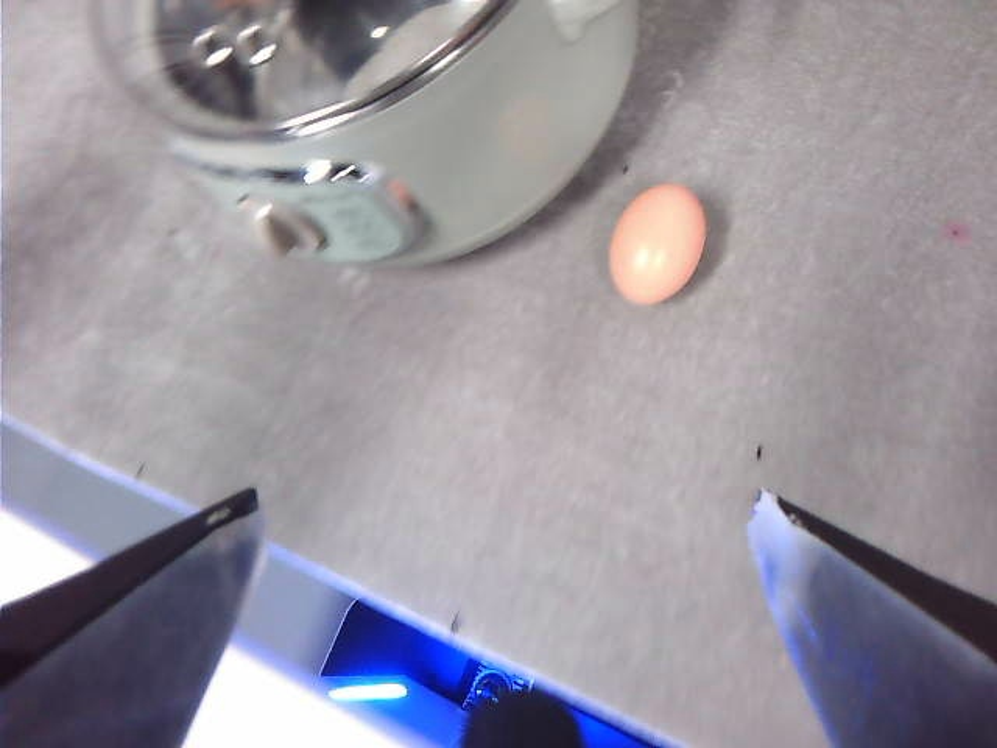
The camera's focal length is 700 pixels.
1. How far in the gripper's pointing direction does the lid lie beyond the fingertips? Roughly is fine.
19cm.
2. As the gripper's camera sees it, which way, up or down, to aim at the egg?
Up.
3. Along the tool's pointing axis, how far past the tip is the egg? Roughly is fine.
21cm.
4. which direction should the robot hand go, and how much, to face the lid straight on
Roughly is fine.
11cm to the left, then 8cm up.
